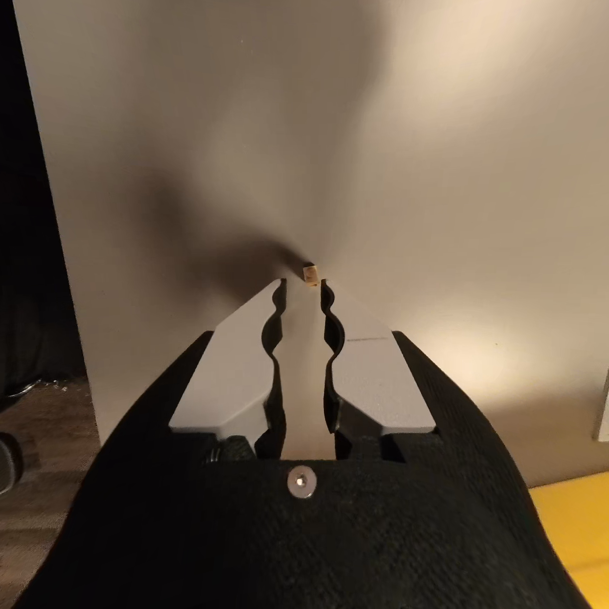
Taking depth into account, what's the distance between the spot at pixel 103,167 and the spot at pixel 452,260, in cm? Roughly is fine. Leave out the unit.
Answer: 21
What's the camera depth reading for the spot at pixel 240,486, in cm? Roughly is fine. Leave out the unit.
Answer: 5
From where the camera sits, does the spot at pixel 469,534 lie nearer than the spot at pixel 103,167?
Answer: yes
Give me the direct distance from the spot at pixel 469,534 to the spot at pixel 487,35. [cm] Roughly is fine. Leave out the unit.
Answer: 22
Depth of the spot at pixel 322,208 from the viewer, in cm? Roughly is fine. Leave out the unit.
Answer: 15
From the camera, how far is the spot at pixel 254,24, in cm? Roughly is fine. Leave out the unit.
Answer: 13
